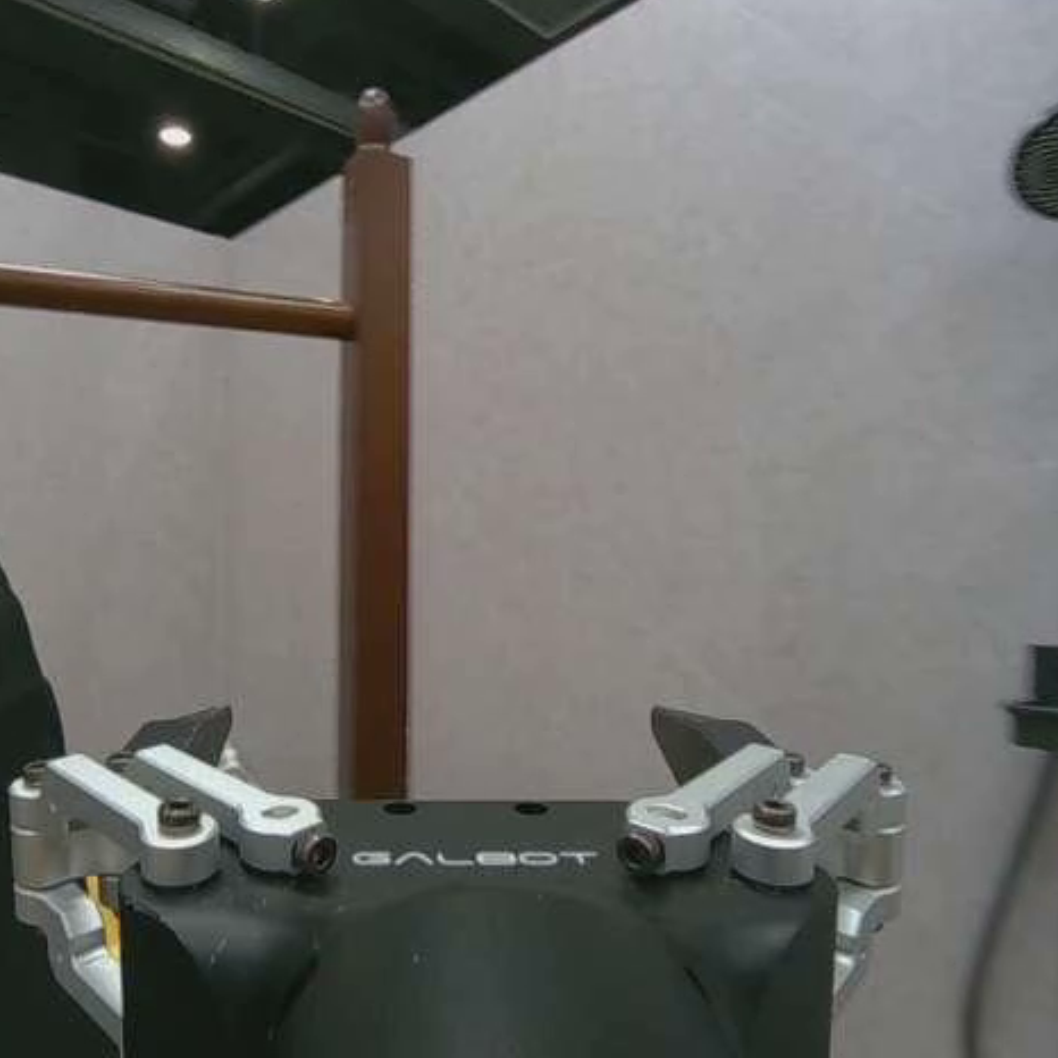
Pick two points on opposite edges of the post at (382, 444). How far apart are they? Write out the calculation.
Real size ≈ 3.9 cm
Edges: (340, 444), (406, 445)
Size in pixels = √((406 - 340)² + (445 - 444)²) = 66 px
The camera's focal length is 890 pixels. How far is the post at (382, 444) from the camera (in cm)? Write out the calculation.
Distance from the camera = focal length · real size / size in pixels = 890 · 3.9 / 66 = 52.6 cm
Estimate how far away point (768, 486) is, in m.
1.109
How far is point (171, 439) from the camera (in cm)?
210.8
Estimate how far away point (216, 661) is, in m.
2.056
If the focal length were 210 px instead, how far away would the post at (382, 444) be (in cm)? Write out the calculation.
Distance from the camera = focal length · real size / size in pixels = 210 · 3.9 / 66 = 12.4 cm
